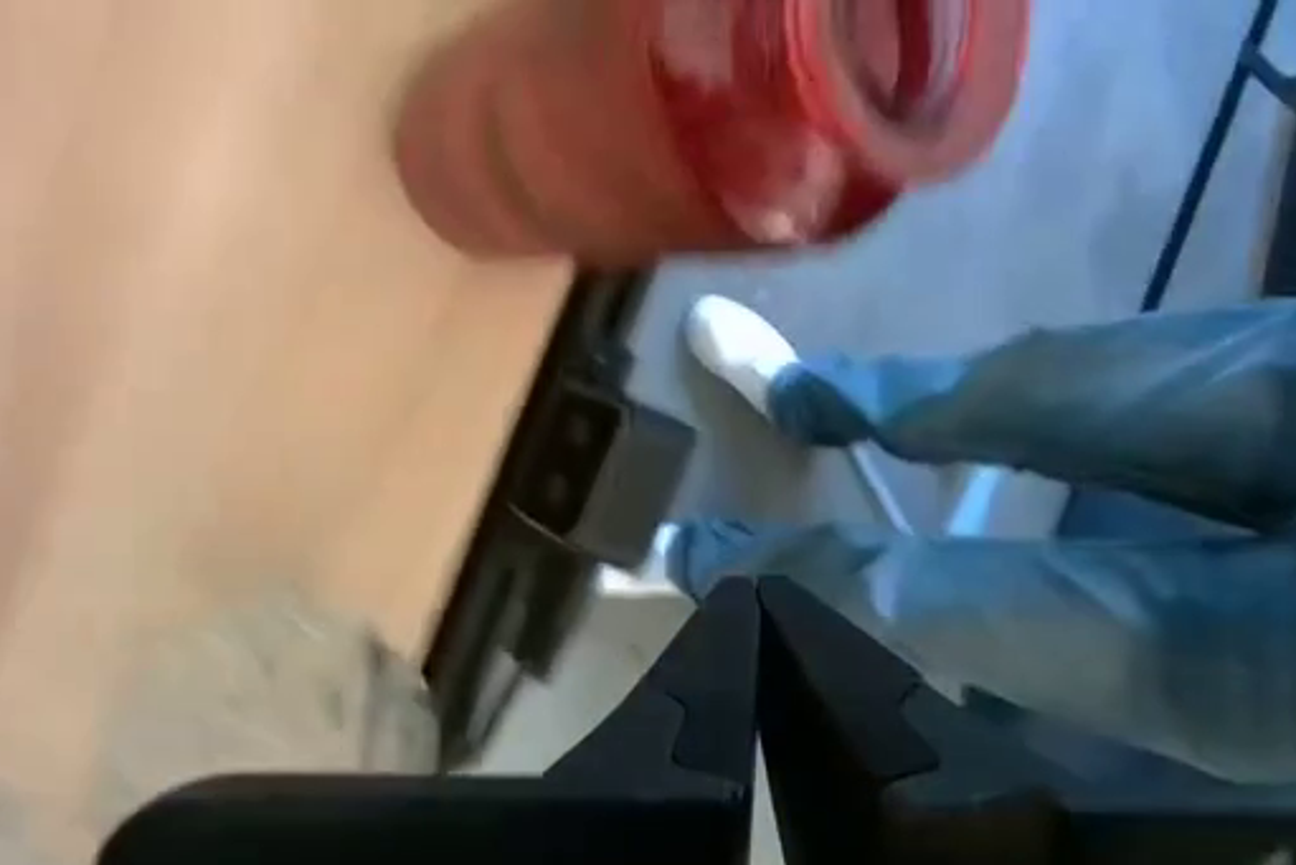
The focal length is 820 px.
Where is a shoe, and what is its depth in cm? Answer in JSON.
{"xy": [741, 346], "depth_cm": 121.8}
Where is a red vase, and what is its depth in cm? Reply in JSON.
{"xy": [632, 130], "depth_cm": 11.1}
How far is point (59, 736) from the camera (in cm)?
17.3
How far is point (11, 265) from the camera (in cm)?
15.4
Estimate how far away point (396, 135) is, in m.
0.183
